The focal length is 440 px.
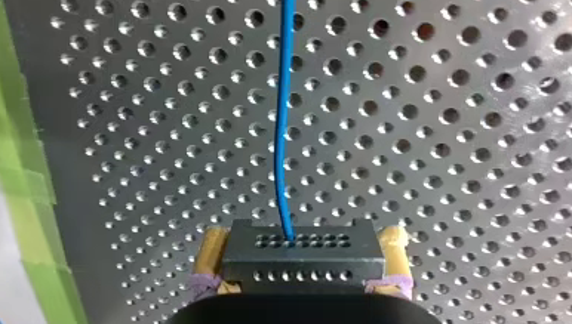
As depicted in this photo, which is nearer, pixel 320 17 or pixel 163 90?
pixel 320 17

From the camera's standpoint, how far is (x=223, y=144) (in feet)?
0.86

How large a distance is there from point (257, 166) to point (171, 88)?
0.07 metres

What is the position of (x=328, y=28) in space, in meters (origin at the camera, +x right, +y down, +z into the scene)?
(0.020, -0.063, 0.215)

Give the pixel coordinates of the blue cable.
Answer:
[282,101]

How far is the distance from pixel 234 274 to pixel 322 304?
0.04m

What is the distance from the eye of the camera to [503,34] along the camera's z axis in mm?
199

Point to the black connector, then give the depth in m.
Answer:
(301, 255), 0.113 m

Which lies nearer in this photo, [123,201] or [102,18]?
[102,18]

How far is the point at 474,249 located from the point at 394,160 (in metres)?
0.08

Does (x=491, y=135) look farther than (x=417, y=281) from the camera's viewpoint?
No

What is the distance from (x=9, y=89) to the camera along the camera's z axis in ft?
0.91

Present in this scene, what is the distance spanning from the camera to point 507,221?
24.7 cm

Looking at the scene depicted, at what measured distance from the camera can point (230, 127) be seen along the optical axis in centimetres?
25.9

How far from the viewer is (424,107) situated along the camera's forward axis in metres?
0.22

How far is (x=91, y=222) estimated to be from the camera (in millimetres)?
322

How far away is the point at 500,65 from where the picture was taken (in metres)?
0.21

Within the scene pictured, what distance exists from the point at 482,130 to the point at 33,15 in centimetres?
24.3

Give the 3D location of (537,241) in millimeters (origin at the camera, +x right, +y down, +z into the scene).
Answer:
(142, 45, 249)
